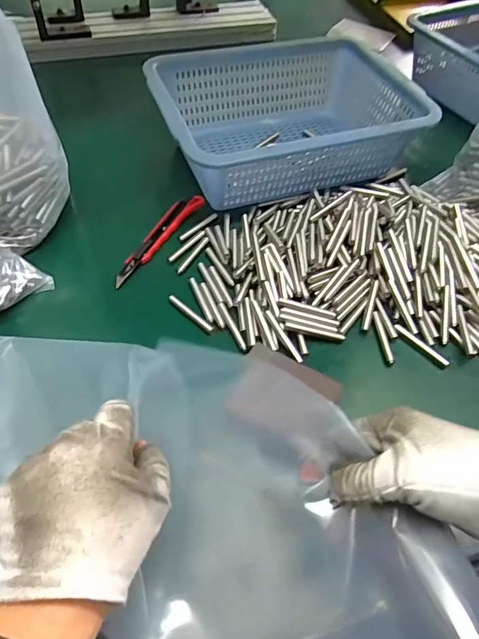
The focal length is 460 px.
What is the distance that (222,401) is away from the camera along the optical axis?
30.9 cm

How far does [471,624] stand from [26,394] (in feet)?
1.016

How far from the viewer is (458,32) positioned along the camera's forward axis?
0.811 meters

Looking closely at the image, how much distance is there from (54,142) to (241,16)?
1.964ft

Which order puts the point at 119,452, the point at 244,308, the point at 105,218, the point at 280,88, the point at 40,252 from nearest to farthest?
the point at 119,452, the point at 244,308, the point at 40,252, the point at 280,88, the point at 105,218

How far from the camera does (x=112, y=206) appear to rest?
39.20 inches

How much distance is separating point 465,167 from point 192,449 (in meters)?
0.459

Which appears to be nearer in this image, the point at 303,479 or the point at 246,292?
the point at 303,479

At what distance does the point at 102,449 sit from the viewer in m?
0.242

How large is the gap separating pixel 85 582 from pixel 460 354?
0.365 m

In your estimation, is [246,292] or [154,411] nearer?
[154,411]

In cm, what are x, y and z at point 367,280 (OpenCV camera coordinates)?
(13.2, -4.0, 47.6)

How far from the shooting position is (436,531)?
259mm

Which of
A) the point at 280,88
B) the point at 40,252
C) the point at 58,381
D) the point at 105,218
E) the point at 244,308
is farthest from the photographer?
the point at 105,218

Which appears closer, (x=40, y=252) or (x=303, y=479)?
(x=303, y=479)

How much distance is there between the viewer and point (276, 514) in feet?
0.959

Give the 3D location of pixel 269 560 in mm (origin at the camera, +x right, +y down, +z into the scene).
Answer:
(18, 149, 287)

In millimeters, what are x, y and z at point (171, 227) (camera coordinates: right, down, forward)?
(-76, -102, 515)

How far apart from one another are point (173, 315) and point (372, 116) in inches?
15.65

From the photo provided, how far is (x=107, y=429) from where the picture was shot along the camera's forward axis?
0.252 m

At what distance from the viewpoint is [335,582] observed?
0.883ft

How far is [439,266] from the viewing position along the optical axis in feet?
1.541

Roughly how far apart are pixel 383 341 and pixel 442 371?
0.059 m
